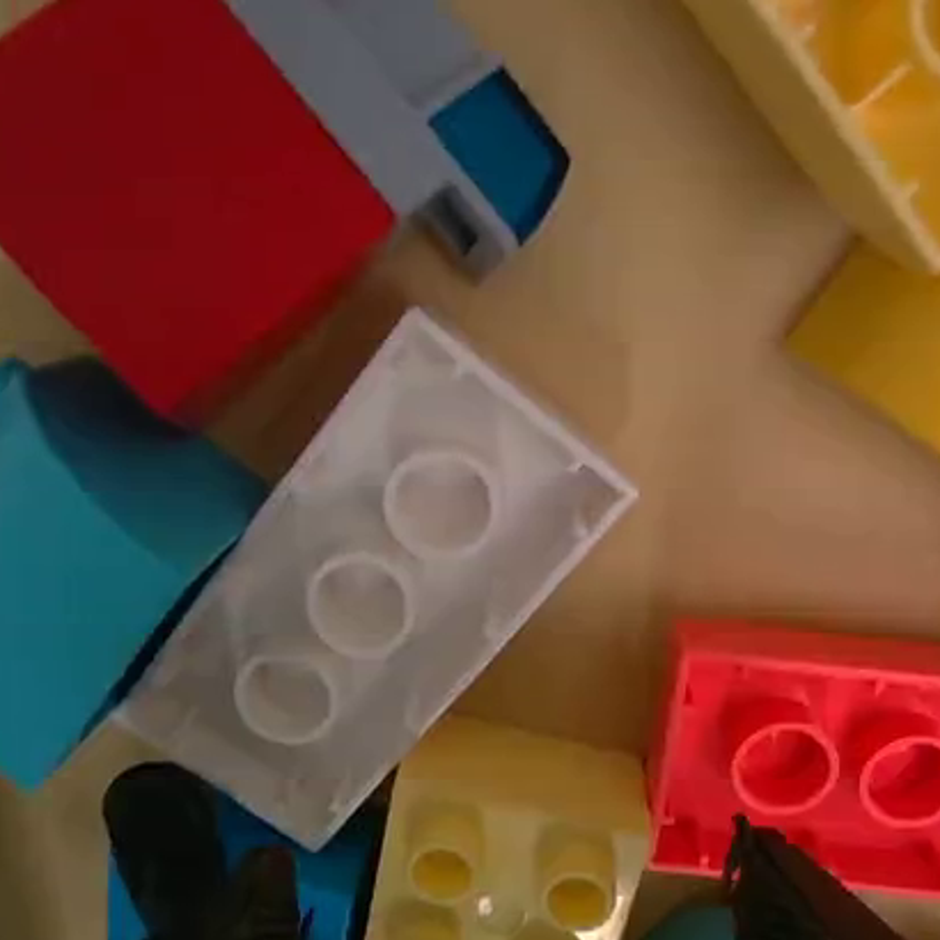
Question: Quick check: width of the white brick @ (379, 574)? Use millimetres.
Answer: ~33 mm

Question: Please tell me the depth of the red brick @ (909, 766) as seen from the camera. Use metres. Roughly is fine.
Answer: ~0.12 m

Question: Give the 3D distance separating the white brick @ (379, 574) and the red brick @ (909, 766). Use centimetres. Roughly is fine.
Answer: ~7 cm

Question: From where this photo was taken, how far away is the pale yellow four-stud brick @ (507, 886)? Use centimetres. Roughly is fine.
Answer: ~11 cm

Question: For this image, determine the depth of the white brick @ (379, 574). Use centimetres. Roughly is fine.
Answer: ~11 cm

